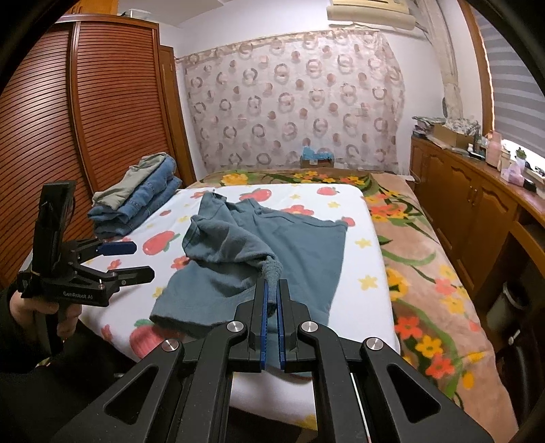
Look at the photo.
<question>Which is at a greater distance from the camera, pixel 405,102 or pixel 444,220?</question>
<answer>pixel 405,102</answer>
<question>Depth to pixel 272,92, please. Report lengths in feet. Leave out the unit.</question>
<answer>6.5</answer>
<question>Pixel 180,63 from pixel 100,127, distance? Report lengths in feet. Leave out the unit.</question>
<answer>6.3</answer>
